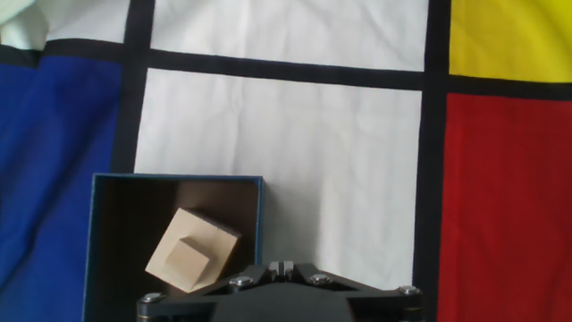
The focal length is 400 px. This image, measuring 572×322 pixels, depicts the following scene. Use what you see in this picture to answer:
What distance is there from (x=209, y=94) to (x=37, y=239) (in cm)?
22.8

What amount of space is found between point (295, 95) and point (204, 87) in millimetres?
97

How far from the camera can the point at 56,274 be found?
0.41 metres

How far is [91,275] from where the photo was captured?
347mm

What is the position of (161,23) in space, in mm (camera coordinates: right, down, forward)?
(-137, -144, 436)

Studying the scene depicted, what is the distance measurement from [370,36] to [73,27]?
1.039 feet

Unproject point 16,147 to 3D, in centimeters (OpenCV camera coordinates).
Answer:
(-27.4, -1.0, 40.8)

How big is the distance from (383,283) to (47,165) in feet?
1.18

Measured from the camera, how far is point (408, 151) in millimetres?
423

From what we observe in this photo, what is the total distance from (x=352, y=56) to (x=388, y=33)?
4.7cm

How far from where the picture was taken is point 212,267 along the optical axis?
13.98 inches

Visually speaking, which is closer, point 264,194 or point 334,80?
point 264,194

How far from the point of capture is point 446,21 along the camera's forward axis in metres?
0.44

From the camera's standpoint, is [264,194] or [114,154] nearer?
[264,194]

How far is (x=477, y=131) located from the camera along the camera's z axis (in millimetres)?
425

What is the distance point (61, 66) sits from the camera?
16.50 inches

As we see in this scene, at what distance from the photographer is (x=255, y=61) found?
1.421 ft

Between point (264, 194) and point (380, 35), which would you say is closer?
point (264, 194)

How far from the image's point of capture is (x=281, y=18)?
43.8 centimetres

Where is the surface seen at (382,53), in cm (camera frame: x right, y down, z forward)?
(10.0, -11.2, 43.4)

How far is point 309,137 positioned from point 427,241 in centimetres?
16.1
